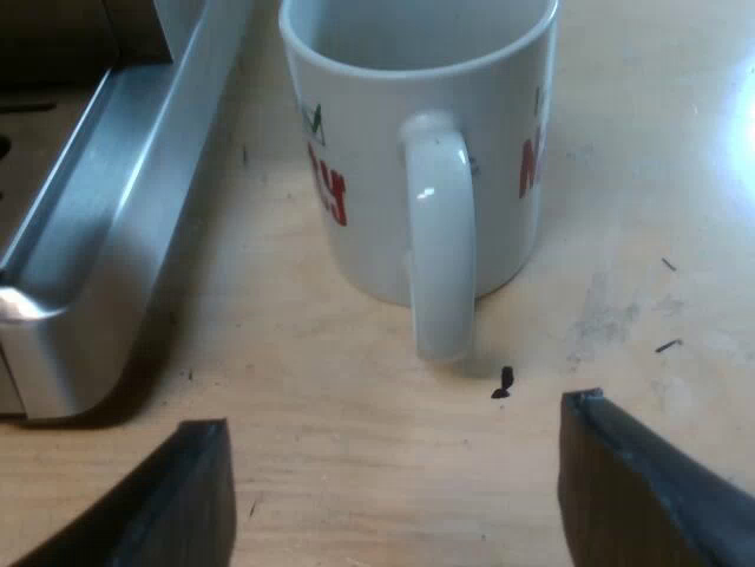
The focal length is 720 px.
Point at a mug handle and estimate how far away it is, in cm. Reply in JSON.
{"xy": [439, 171], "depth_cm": 18.3}
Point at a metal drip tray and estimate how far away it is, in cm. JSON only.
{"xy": [98, 165], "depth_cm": 23.9}
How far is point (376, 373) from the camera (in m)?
0.241
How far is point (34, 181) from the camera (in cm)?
23.1
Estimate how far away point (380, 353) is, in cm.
24.7
